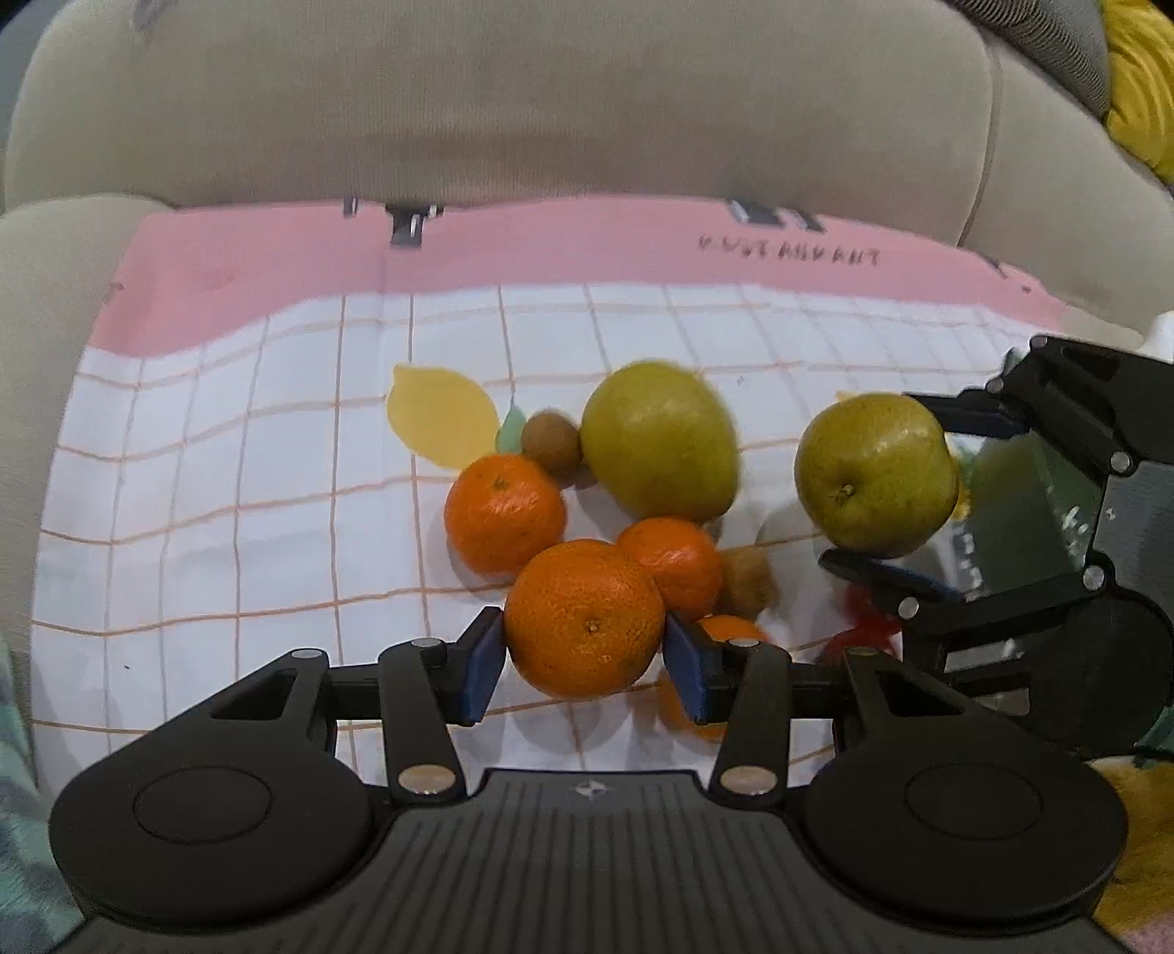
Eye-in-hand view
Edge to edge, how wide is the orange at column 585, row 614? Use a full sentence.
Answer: The span of the orange at column 585, row 614 from edge to edge is 42 millimetres.
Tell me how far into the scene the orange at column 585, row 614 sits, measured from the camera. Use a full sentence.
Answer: The orange at column 585, row 614 has a depth from the camera of 132 millimetres.
